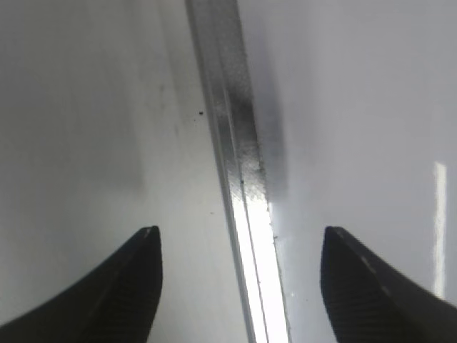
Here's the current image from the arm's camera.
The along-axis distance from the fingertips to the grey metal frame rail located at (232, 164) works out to 53 mm.
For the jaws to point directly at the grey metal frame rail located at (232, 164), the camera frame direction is up.
